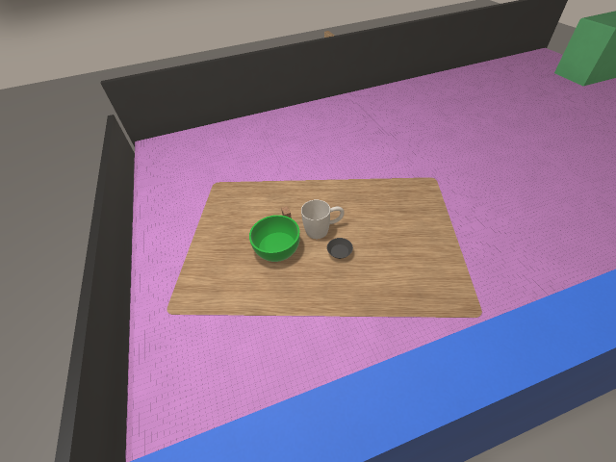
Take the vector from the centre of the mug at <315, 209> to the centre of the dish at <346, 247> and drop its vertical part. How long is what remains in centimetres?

9.2

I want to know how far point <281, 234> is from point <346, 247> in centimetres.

16.8

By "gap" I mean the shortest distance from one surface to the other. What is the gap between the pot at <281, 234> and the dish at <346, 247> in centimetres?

6.7

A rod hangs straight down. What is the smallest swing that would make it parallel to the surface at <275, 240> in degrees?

90

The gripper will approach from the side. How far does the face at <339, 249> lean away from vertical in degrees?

88

